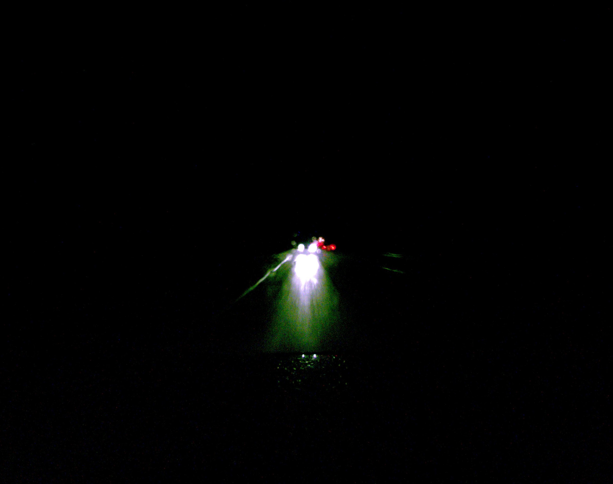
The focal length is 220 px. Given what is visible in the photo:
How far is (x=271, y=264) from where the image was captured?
14.7 metres

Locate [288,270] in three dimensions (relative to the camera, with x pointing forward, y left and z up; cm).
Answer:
(1321, 119, -157)

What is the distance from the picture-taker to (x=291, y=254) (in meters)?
25.9

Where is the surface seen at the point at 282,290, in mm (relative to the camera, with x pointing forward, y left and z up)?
(7612, 874, -1619)

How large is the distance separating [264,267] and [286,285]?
4298 mm

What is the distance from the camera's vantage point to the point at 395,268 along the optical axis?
13.6m

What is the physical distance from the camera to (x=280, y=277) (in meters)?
10.4

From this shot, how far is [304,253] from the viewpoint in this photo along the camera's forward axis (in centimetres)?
3124

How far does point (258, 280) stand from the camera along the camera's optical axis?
8.84 metres

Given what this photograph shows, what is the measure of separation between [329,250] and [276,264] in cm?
2069

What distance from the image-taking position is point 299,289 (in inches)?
308

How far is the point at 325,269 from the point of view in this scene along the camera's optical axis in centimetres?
1280

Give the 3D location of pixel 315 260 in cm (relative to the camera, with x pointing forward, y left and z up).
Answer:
(1932, -72, -145)

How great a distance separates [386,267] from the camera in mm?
13834
